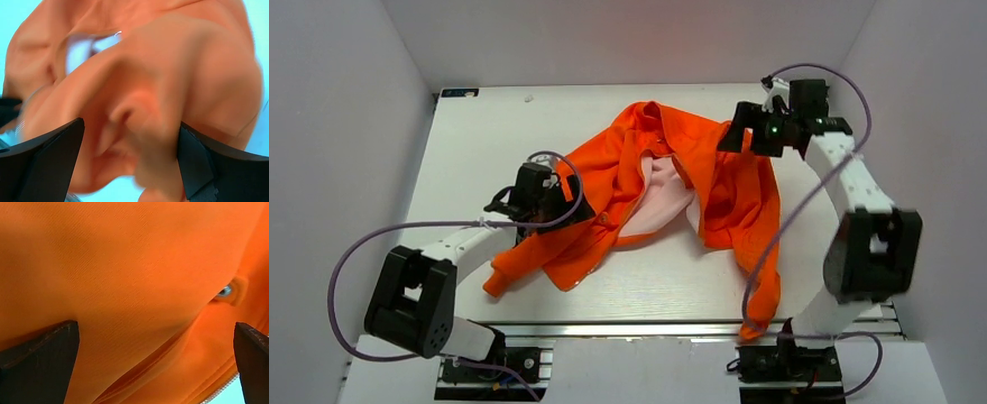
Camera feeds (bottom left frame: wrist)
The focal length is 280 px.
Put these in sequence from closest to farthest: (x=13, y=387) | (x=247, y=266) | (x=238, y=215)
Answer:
(x=13, y=387) → (x=238, y=215) → (x=247, y=266)

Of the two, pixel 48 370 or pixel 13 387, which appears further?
pixel 48 370

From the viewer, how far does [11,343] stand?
0.457 feet

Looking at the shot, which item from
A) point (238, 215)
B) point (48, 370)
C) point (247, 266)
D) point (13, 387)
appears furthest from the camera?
point (247, 266)

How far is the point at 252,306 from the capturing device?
205 millimetres

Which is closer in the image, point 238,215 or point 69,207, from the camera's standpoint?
point 69,207

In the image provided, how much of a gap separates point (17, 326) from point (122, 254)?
0.195ft

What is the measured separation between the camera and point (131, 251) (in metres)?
0.140

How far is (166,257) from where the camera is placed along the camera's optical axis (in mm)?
148

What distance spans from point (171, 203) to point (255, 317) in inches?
4.60

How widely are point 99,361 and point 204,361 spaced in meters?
0.092

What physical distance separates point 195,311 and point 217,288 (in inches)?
0.76

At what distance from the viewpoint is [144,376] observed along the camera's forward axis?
0.197m

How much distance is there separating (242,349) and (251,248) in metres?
0.097

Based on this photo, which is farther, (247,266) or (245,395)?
(247,266)

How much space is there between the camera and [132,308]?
15.0cm

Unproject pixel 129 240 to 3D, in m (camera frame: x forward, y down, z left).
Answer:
(0.138, -0.030, 0.002)

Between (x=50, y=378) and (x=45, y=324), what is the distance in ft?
0.103

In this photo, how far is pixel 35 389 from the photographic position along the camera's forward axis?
0.108 meters

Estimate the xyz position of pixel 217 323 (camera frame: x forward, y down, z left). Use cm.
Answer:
(21.4, 1.6, -6.5)

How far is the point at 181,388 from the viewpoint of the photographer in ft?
0.703

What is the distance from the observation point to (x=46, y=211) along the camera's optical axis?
12.1 centimetres

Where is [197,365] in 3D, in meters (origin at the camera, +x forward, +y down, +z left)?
(0.214, 0.048, -0.048)
